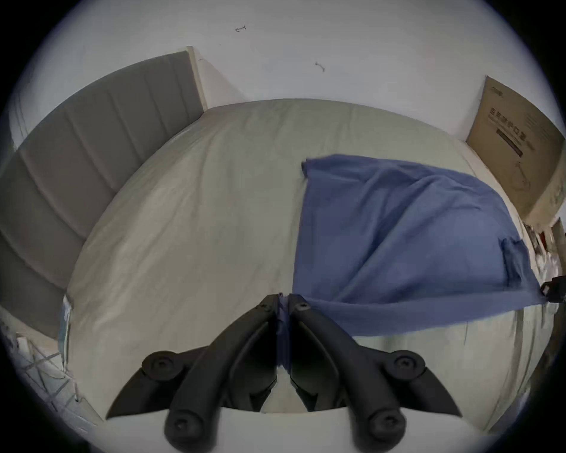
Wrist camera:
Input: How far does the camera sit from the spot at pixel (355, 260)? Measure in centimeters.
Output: 17.9 centimeters.
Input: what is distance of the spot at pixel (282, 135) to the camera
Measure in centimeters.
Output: 38.8 centimeters.
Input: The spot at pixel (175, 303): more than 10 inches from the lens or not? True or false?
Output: False.
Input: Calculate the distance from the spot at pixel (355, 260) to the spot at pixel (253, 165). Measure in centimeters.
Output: 24.9 centimeters.
